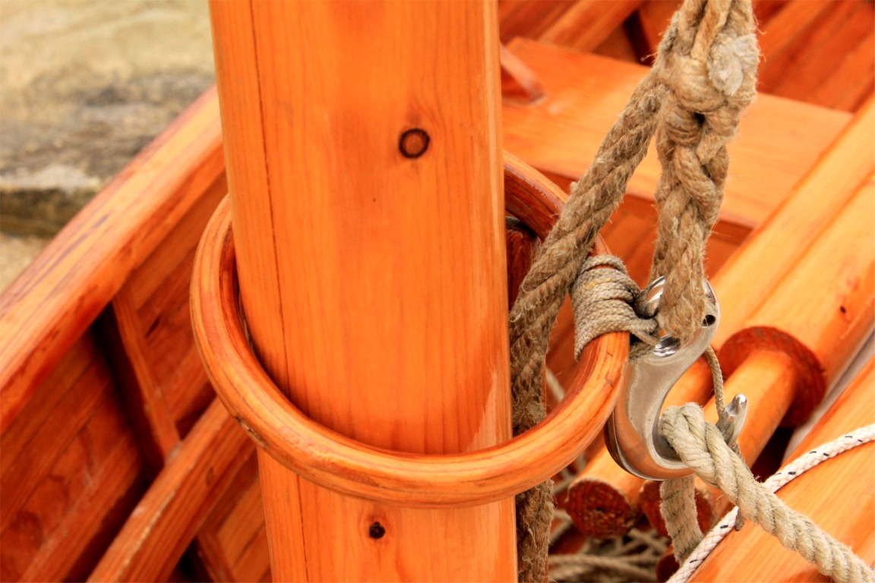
* **estimated width of the rope knot at (x=610, y=305):** 3 centimeters
* **estimated width of the stainless steel hook at (x=652, y=394):** 5 centimeters
* **estimated width of the bent wood hoop:** 15 centimeters
* **the stainless steel hook at (x=652, y=394) long side:** 8 centimeters
* **d(the rope knot at (x=610, y=305), the stainless steel hook at (x=652, y=394)):** 5 centimeters
